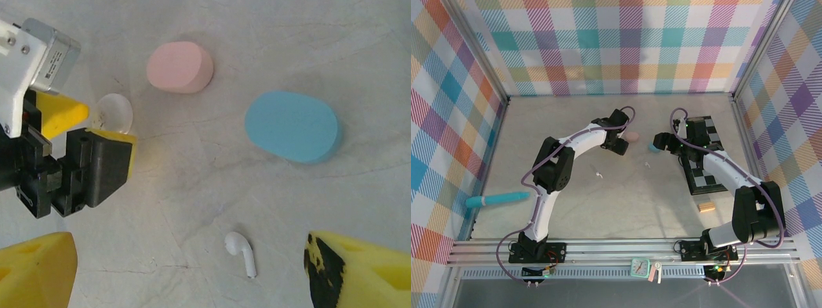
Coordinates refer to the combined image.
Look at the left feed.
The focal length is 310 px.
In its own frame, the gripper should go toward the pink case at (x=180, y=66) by 5 millimetres left and 9 millimetres up.
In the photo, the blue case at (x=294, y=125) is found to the right of the gripper.
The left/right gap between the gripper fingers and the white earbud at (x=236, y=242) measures 35 millimetres right.
